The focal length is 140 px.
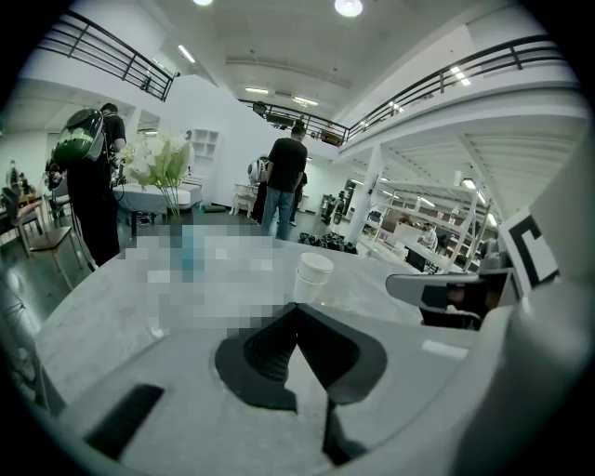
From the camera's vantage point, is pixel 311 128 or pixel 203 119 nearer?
pixel 203 119

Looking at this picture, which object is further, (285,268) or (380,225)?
(380,225)

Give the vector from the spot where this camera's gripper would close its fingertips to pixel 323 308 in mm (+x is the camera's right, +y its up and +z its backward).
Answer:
(52, -121, -198)

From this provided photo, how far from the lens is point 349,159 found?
4.21 m

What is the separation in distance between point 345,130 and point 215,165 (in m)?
4.46

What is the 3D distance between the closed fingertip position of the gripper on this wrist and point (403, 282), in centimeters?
10.8

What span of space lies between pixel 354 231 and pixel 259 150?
2905mm

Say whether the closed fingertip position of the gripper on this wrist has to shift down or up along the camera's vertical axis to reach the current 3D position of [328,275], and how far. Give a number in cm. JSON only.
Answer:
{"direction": "down", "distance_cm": 3.3}

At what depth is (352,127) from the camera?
4.12m

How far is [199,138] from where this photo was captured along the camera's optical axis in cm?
251.3

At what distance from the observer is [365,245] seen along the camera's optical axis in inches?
106.72

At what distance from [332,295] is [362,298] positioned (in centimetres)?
9.6

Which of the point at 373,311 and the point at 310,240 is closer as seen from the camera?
the point at 373,311

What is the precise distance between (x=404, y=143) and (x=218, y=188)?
411.0cm

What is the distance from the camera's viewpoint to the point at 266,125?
2.87 m

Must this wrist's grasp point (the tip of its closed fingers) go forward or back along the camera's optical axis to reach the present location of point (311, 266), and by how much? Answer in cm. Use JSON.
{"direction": "forward", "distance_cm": 16.2}

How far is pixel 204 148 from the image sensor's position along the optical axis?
263.3cm

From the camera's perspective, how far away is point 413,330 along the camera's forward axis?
268 millimetres

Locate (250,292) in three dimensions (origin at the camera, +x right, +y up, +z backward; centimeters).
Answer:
(-10.8, -13.2, -29.9)

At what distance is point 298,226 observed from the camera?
3.68 meters

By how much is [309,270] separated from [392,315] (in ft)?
0.96

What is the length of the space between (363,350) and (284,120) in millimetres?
5614

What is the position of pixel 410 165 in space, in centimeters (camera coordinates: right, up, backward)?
(303.9, 188.9, -296.8)

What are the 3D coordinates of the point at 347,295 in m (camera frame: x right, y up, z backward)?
(0.141, -0.174, -0.373)

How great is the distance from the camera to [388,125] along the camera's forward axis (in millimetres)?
2009

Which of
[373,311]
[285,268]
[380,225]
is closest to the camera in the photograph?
[373,311]

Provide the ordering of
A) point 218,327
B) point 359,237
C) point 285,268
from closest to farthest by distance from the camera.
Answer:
1. point 218,327
2. point 285,268
3. point 359,237
